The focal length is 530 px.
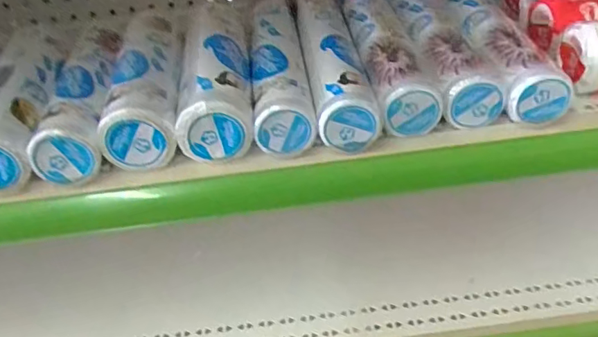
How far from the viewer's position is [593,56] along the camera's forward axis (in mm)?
418

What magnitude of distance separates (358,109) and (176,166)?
149 millimetres

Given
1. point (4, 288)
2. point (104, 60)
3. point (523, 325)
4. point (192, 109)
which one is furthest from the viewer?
point (4, 288)

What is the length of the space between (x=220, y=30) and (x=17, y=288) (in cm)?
52.6

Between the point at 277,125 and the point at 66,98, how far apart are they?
16.7cm

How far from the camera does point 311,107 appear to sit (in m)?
0.40

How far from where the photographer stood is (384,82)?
0.41m

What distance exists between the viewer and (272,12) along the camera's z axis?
0.53 meters

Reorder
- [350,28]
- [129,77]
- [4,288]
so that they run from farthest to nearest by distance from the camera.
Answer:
[4,288], [350,28], [129,77]

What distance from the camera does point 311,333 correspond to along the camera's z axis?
2.025ft

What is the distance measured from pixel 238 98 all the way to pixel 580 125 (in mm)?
285

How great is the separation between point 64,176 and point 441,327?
0.44m

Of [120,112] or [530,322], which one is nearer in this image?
[120,112]

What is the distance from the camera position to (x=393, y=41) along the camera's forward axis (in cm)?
45.2

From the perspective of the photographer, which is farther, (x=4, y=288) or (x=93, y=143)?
(x=4, y=288)

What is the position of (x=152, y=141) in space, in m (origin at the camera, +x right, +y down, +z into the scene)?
(-0.110, -0.021, 0.395)

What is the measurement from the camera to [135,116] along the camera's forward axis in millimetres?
379

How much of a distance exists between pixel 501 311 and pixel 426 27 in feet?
1.14

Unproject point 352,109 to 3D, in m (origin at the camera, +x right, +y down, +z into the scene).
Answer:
(0.039, -0.044, 0.391)

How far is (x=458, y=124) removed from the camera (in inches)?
16.46

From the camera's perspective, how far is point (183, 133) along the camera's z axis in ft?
1.28

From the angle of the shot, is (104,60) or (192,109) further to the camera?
(104,60)

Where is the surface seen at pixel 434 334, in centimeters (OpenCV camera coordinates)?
(15.5, 19.1, 60.9)
